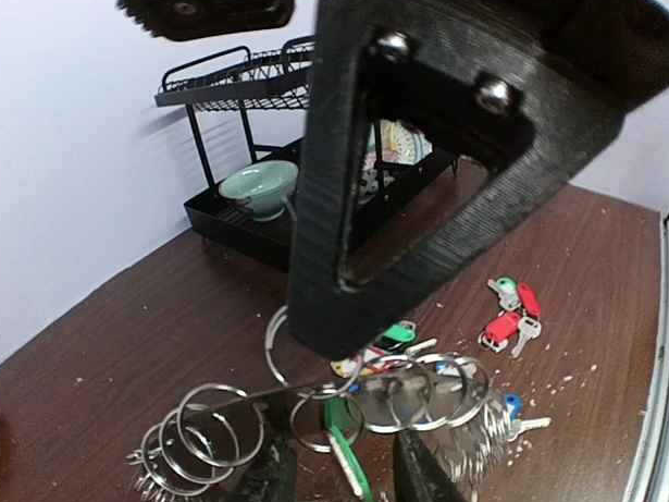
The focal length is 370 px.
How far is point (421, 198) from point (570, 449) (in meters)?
0.43

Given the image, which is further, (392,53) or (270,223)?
(270,223)

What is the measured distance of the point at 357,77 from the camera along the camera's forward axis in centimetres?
6.3

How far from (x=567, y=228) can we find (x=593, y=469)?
1.166 ft

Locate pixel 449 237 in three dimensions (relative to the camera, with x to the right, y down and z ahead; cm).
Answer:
(2.1, -0.2, 6.6)

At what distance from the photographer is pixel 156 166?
54.9 centimetres

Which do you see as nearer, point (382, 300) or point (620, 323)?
point (382, 300)

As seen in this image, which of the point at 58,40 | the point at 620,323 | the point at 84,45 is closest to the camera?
the point at 620,323

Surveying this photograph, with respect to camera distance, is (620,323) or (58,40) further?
(58,40)

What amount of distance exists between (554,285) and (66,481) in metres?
0.58

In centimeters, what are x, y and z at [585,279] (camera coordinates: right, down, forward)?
(30.6, 3.3, 37.3)

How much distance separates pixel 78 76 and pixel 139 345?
0.39 meters

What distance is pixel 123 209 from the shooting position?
1.725 ft

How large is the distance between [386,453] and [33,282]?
0.55 meters

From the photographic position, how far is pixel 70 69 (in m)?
0.39

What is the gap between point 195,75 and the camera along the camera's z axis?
19.88 inches

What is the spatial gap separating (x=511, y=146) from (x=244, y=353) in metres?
0.36

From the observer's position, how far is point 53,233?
1.462ft

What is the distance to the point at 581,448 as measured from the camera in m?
0.22

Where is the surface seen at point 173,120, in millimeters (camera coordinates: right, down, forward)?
(-269, -218, 545)

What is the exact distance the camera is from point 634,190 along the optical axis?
48.7cm

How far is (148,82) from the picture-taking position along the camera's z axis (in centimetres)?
49.0

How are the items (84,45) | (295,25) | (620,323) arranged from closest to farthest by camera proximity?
(620,323)
(84,45)
(295,25)
